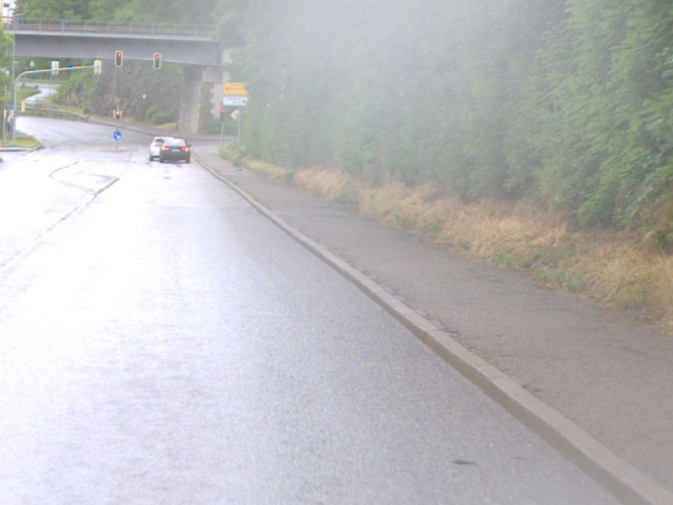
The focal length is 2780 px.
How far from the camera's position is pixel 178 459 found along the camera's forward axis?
1342 centimetres

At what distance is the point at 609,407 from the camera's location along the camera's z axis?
15.0 metres

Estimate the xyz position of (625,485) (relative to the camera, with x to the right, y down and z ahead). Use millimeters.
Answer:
(1232, 990, 11980)

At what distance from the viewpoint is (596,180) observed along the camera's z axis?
3267 cm

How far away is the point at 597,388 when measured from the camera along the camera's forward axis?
16.2m

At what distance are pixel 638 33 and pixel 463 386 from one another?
629 inches

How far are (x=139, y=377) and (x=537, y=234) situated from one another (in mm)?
18677

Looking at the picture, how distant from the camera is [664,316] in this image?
2427 centimetres

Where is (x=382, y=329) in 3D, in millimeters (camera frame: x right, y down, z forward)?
(356, 586, 21589)

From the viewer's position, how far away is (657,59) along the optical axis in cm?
2930

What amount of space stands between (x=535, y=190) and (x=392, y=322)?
66.6 ft

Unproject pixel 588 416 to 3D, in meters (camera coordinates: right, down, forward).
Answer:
(1.30, 0.84, 14.43)

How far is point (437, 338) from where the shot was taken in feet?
68.2

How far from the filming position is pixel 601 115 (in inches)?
1265

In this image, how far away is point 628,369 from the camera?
17890 mm

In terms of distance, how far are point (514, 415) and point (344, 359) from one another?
4.11m
